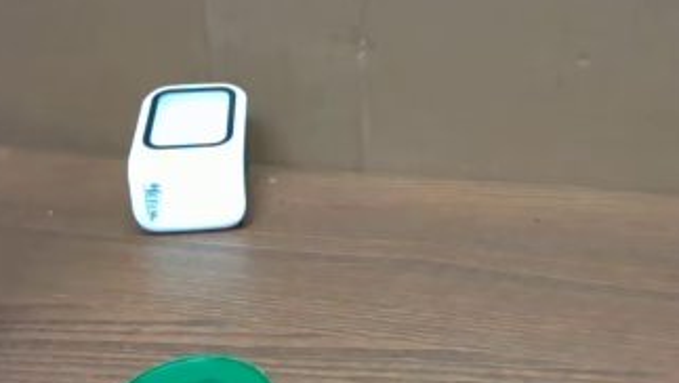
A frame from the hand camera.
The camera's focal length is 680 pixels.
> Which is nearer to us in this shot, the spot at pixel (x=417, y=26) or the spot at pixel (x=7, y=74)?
the spot at pixel (x=417, y=26)
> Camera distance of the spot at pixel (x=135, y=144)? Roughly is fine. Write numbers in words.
fifty-six centimetres
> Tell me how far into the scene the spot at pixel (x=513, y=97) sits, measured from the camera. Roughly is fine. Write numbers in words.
fifty-nine centimetres
